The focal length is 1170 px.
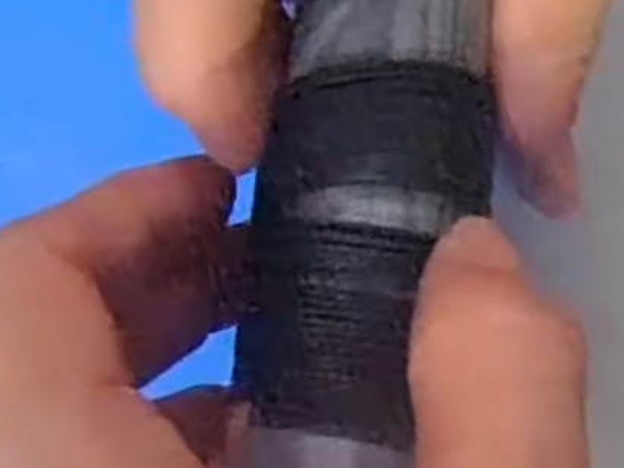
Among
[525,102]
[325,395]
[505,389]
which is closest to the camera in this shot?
[505,389]

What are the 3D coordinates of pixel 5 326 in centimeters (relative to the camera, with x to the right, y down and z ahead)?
(-3.5, 1.1, 13.1)

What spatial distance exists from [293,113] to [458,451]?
6.2 cm

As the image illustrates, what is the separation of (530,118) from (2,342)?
0.092 m

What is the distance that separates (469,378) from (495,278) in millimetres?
18

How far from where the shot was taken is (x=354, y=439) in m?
0.156

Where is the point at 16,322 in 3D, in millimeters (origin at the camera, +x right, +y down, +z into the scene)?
(-34, 10, 132)

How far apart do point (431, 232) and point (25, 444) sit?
0.227 feet

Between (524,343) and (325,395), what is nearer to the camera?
(524,343)

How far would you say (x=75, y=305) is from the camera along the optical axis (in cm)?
13.7

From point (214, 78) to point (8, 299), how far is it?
40 mm

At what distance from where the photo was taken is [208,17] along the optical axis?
144 mm

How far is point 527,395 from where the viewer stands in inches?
5.13

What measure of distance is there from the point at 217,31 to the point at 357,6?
3.4 centimetres

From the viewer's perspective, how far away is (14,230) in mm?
145

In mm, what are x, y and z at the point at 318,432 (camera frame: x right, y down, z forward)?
(1, 27, 158)

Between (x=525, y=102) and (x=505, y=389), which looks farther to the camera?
(x=525, y=102)

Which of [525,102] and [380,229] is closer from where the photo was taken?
[380,229]

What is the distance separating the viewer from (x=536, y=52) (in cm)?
18.1

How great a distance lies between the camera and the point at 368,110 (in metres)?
0.172

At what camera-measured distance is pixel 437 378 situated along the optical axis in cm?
13.6

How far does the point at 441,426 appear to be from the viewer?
0.432 ft

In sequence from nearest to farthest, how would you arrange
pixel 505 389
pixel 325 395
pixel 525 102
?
pixel 505 389, pixel 325 395, pixel 525 102
